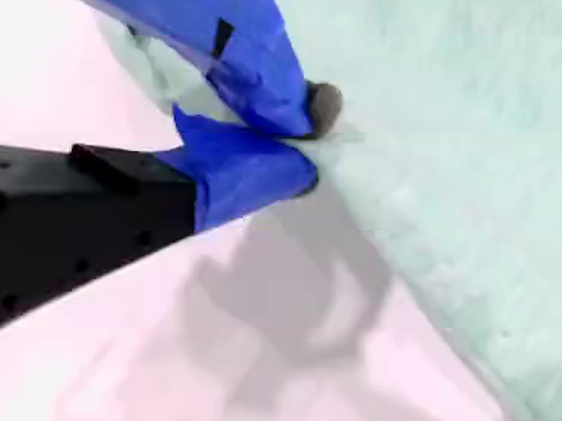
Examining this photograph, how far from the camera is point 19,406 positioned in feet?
0.681

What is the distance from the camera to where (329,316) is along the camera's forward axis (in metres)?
0.161

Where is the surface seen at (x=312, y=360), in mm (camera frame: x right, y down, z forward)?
(8, 39, 161)

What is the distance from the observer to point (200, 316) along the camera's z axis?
0.182 m

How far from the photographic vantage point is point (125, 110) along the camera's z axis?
214 millimetres

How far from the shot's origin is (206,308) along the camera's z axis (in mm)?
181

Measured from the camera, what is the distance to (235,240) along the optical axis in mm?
181

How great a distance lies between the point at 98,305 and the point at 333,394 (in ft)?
0.262

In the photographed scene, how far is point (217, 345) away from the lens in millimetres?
177

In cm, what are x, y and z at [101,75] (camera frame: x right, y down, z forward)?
(-5.7, -4.9, 22.4)

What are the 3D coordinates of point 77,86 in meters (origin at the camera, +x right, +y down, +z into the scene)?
(-0.066, -0.046, 0.229)

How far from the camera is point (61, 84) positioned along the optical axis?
0.233 m

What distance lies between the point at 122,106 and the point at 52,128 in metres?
0.029

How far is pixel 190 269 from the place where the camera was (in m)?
0.187
